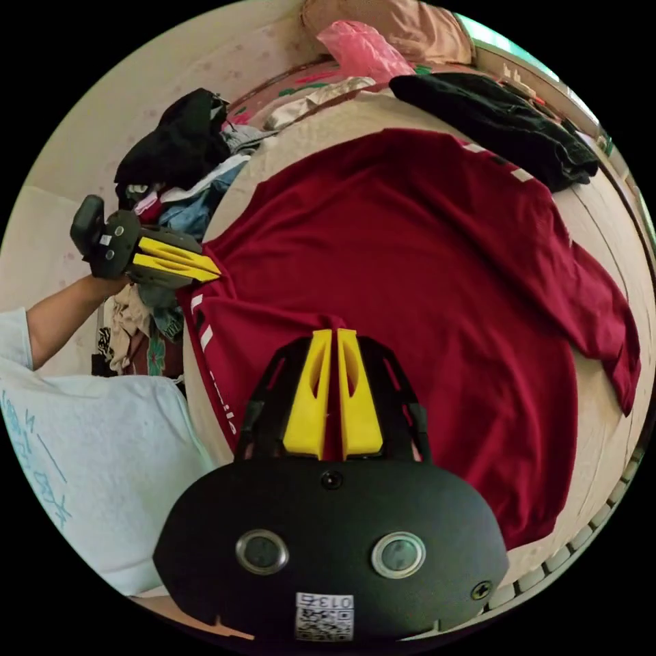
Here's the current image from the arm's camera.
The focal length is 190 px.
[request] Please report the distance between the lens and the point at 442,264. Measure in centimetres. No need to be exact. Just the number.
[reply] 14
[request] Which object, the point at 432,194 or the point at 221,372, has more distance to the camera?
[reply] point at 221,372
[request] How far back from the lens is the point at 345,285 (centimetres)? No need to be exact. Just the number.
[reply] 17
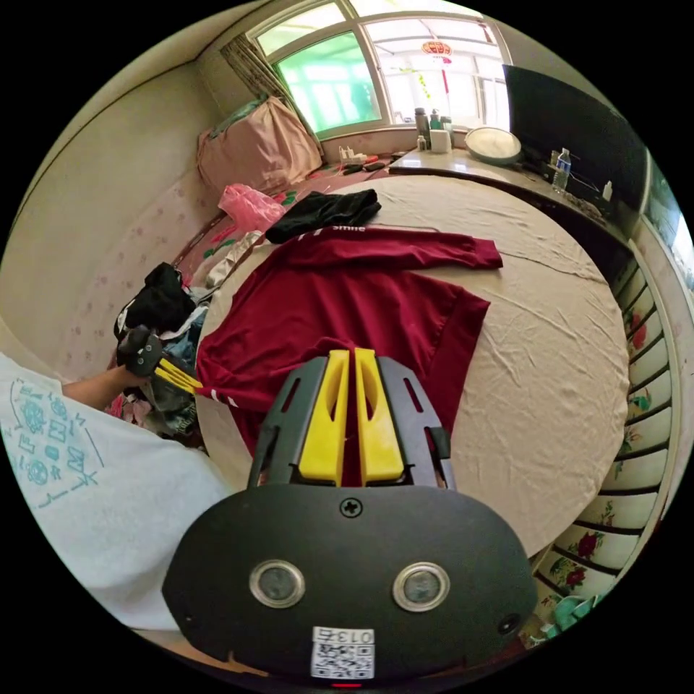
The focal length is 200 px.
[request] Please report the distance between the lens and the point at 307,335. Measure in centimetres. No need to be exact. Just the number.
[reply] 39
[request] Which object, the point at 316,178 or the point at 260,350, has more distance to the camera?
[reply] point at 316,178
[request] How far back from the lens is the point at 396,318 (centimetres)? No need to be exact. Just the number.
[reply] 35
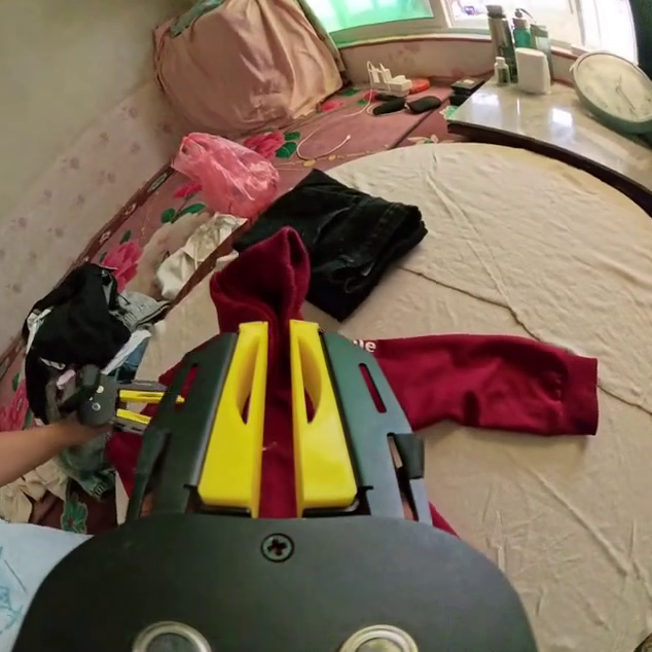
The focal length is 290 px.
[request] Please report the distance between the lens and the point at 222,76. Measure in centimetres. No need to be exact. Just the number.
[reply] 116
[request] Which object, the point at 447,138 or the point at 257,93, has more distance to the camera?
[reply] point at 257,93
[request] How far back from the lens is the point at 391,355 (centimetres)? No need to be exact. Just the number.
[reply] 40
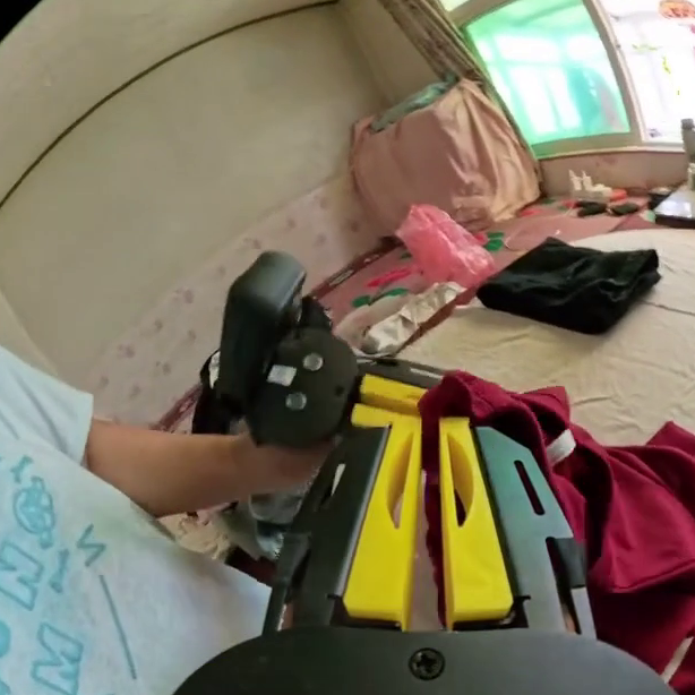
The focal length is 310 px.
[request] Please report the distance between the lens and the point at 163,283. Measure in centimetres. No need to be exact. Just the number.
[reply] 209
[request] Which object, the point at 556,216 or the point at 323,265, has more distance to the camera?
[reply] point at 323,265
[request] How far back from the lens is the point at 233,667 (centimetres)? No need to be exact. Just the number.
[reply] 4
